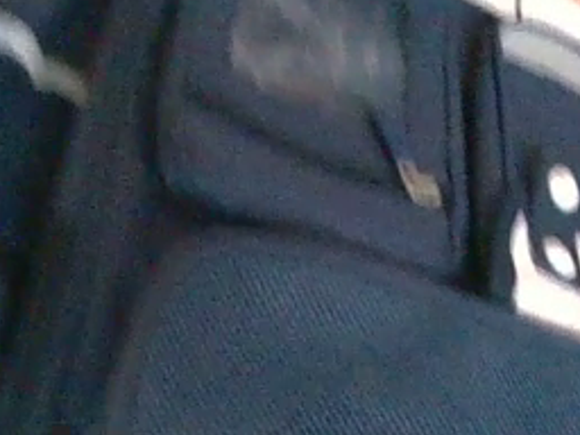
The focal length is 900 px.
Tell me if the surface at (64, 268) is farther away than the surface at (64, 66). Reply YES or NO. -> NO.
I wonder if the surface at (284, 75) is further away from the camera than the surface at (322, 297). Reply YES or NO. -> YES.
Please determine how far apart the surface at (318, 297) and the surface at (558, 431) are. -> About 3.4 in.
